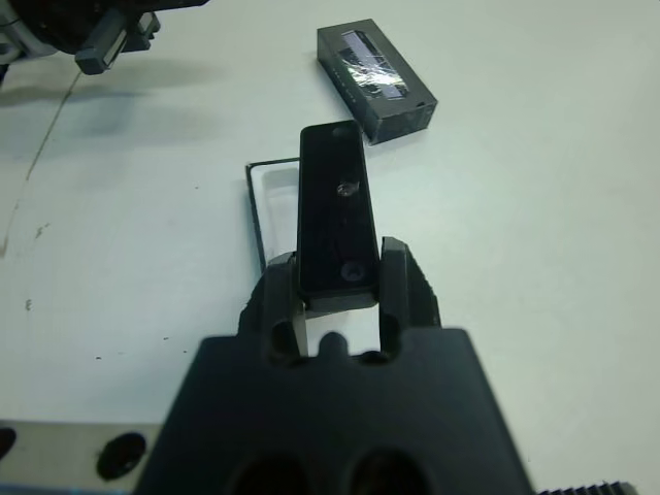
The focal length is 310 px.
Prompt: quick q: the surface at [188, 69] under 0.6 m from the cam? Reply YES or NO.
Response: YES

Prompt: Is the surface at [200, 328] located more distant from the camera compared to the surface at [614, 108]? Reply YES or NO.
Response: NO

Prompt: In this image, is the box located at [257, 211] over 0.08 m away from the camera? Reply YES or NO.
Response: YES

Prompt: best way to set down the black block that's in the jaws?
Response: lower it gently, then open the jaws

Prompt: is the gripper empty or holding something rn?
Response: holding something

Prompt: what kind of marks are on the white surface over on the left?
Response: a thin dark line and small specks

